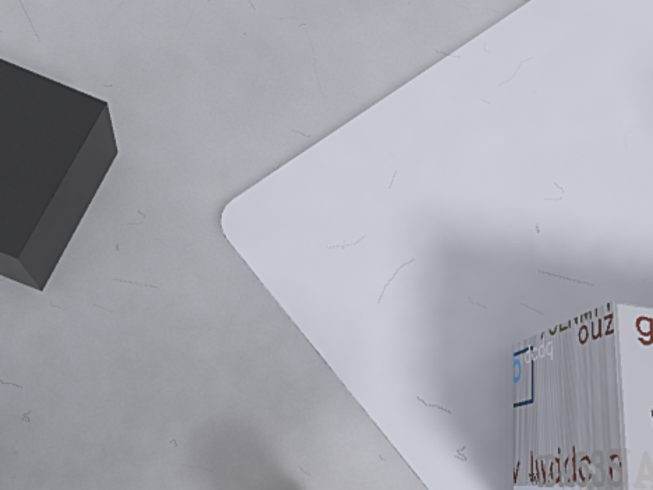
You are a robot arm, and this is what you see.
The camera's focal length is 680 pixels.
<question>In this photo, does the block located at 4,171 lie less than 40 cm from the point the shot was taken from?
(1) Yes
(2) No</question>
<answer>(1) Yes</answer>
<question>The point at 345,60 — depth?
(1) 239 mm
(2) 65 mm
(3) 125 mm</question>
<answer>(1) 239 mm</answer>
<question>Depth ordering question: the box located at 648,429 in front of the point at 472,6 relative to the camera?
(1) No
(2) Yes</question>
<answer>(2) Yes</answer>
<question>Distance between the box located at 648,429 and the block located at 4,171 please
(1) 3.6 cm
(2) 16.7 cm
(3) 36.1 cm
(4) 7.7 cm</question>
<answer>(2) 16.7 cm</answer>
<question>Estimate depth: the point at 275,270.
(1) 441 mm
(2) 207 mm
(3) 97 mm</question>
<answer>(2) 207 mm</answer>
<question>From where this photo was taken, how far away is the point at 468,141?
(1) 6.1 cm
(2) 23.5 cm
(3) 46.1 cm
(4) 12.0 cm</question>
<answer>(2) 23.5 cm</answer>
